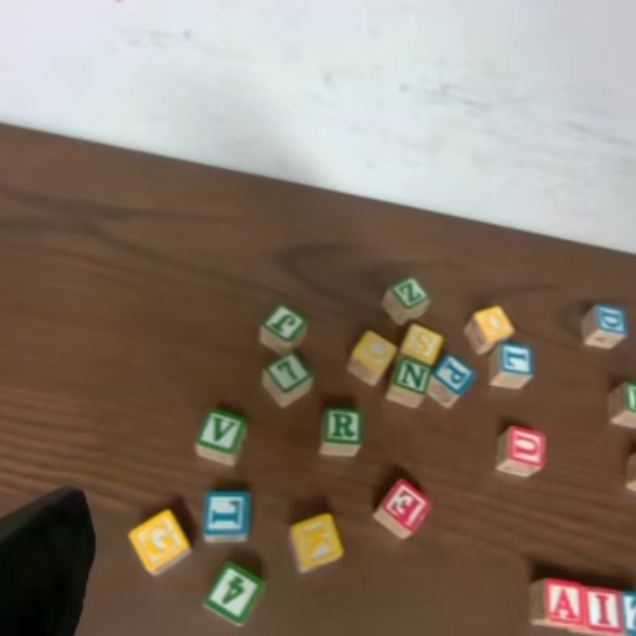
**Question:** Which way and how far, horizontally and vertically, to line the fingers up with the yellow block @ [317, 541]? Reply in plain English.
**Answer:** Shift it 3.7 cm to the left and 24.9 cm down.

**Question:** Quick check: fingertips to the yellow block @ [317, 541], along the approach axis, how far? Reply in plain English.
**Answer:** Something like 22.5 cm.

